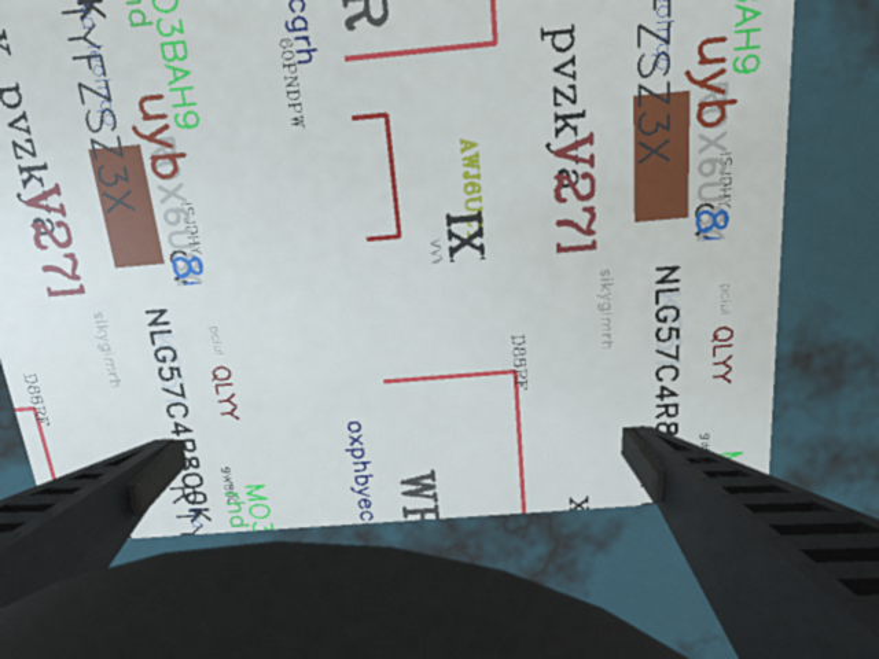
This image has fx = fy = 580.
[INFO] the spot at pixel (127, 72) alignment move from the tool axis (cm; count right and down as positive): [-10, -9]
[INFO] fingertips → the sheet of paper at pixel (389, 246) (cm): 10
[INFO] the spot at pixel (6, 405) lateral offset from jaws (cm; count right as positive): -16
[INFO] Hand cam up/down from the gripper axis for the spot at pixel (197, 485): down
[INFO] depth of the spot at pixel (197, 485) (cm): 24
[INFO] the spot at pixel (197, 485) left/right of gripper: left
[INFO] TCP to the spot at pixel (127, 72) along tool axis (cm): 9
